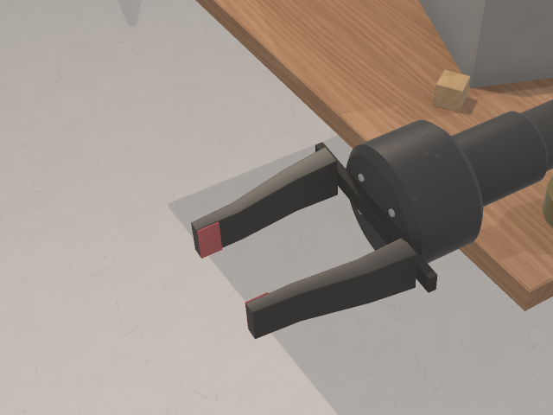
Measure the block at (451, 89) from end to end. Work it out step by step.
Actual size ≈ 4.0 cm
Opposite edges: (447, 108), (455, 73)
Apparent size = √((455 − 447)² + (108 − 73)²) = 36 px
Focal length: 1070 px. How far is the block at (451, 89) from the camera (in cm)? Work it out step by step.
Depth = focal length × actual size / apparent size = 1070 × 4.0 / 36 = 118.9 cm
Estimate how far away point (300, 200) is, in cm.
65.9
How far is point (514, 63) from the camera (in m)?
1.202
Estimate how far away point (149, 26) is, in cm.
240.8
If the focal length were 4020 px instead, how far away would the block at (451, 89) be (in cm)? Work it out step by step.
Depth = focal length × actual size / apparent size = 4020 × 4.0 / 36 = 446.7 cm
